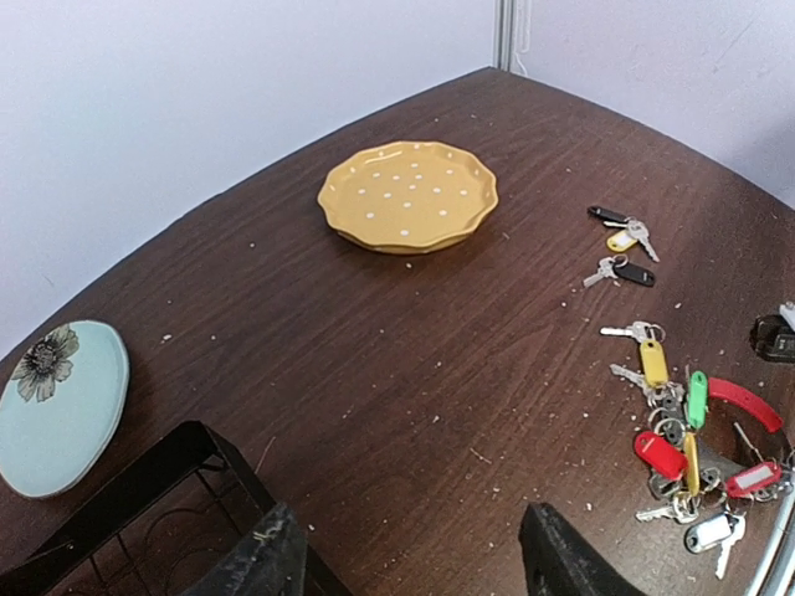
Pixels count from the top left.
Q: Say the silver key @ (x=738, y=530) is blown rightward. Does it drift toward the middle or the edge of the image?
A: The edge
Q: Would nudging the camera leftward bring the silver key @ (x=738, y=530) closer to the middle of the view?
A: No
